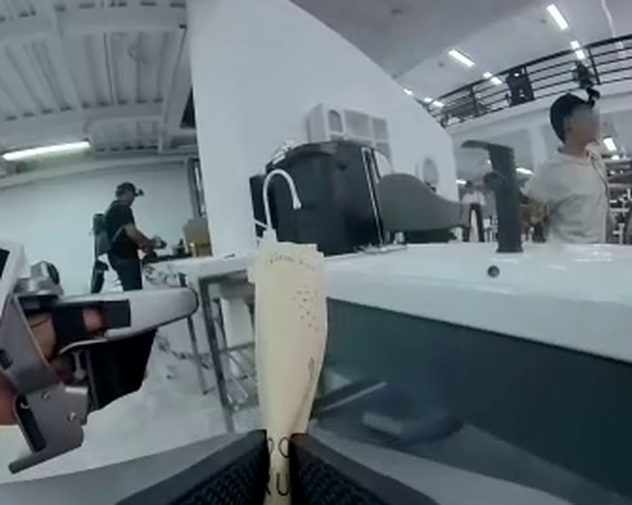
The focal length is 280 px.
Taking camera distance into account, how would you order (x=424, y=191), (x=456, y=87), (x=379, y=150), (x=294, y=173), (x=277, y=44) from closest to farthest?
(x=424, y=191) < (x=294, y=173) < (x=277, y=44) < (x=379, y=150) < (x=456, y=87)

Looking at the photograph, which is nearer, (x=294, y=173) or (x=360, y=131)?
(x=294, y=173)

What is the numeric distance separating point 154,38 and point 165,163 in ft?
7.497

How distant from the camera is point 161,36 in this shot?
6.459 ft

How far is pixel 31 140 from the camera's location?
2289 mm

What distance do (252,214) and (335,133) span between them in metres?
1.546

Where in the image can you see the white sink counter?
(583, 301)

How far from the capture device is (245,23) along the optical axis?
7.688 feet

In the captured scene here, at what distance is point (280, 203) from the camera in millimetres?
1284

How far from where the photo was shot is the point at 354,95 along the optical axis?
3071mm

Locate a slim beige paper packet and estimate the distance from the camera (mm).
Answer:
[288,337], 112 mm

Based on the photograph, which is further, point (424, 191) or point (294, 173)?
point (294, 173)

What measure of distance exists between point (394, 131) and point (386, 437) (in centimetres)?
351.7

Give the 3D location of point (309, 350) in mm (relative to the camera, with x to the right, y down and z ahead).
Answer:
(-2, 40, 112)

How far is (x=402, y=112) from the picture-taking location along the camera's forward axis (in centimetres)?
352.1

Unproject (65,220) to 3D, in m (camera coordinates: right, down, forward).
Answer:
(-3.506, -0.560, 3.147)

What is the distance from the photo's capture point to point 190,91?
2.611 metres

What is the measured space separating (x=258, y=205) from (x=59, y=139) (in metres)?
2.999

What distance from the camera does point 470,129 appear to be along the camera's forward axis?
213.49 inches
